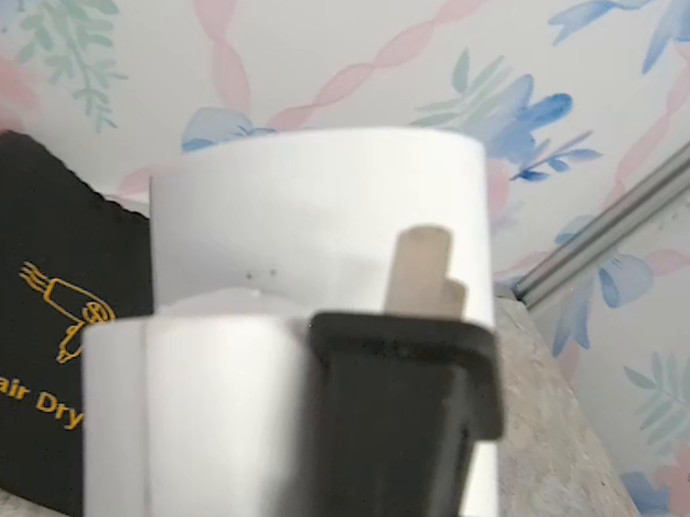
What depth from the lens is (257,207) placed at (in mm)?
94

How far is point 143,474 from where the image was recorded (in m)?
0.066

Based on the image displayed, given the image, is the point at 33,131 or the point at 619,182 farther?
the point at 619,182

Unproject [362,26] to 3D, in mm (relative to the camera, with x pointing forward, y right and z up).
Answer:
(544, 8, 166)

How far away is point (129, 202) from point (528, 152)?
16.53 inches

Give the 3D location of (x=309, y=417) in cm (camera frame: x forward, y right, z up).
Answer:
(7.1, -0.4, -1.6)

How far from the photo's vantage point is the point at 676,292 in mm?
859

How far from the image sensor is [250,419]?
0.223 ft

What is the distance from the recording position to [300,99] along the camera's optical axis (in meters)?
0.572

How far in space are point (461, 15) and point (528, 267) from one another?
0.441m

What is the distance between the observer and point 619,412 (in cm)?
87.8

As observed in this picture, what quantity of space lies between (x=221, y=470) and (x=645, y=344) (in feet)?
2.903

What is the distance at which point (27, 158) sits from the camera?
0.460 meters

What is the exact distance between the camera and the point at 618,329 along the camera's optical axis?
0.899 m

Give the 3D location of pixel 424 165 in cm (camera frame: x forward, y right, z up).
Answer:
(9.9, 1.0, 1.2)

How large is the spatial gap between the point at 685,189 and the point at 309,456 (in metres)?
0.880

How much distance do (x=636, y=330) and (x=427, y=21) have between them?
0.493m

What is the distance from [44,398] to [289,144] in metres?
0.346

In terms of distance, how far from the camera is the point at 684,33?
0.702 meters
